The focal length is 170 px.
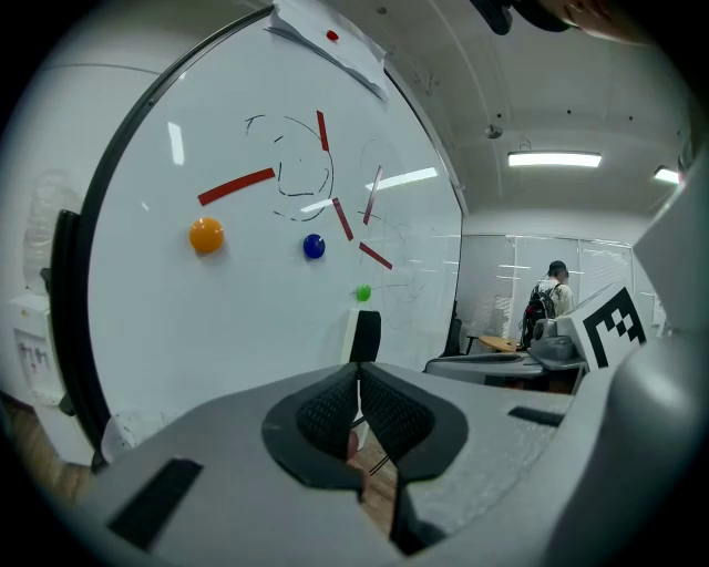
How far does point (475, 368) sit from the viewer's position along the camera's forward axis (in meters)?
0.104

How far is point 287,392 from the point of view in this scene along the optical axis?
0.068 m

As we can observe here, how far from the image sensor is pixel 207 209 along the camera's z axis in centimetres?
11.4

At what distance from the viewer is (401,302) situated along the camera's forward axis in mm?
387

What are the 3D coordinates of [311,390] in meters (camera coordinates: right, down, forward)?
(-0.021, 0.052, 0.071)

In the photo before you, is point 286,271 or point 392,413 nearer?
point 392,413

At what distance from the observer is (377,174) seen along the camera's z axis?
27.7 centimetres

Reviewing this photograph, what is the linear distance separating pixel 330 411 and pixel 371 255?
0.245 meters

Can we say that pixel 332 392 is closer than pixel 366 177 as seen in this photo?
Yes

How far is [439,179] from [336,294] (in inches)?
24.59

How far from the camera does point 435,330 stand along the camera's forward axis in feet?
2.167

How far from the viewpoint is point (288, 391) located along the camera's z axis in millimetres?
69

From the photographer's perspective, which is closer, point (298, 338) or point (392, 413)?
point (392, 413)

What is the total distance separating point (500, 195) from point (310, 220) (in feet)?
11.500

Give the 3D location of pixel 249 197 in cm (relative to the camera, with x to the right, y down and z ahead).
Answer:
(-10.4, -8.4, 14.0)

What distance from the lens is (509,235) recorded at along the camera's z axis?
7.191 ft

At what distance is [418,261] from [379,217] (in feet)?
0.659
